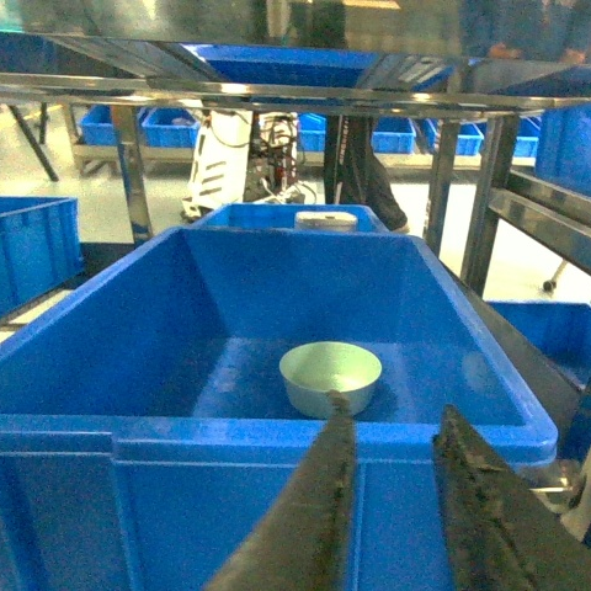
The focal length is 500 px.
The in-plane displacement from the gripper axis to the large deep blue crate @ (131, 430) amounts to 4.9 inches to the left and 4.4 inches down.
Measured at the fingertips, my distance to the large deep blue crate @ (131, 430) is 7.9 inches.
